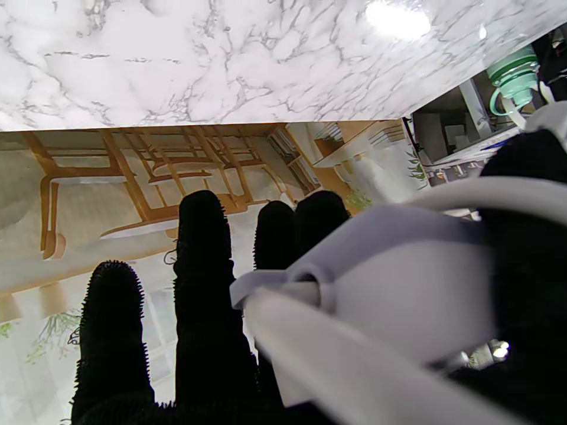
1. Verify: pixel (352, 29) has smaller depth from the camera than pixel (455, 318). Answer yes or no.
no
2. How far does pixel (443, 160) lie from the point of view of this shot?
223.9 centimeters
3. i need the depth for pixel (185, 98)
42.8 centimeters
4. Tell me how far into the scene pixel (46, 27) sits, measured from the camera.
25.9 centimeters
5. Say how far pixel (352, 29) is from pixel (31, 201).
57.7 centimeters
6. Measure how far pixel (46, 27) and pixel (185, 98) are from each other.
18.0 centimeters
